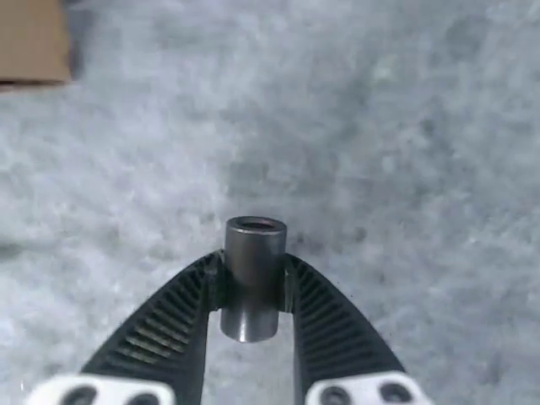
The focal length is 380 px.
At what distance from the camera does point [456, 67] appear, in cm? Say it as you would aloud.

eleven centimetres

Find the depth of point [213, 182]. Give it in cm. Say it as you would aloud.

thirteen centimetres

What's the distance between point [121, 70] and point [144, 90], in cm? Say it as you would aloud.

one centimetre

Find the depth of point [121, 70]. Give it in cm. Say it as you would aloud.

twelve centimetres

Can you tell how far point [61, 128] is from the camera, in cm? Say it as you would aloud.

thirteen centimetres

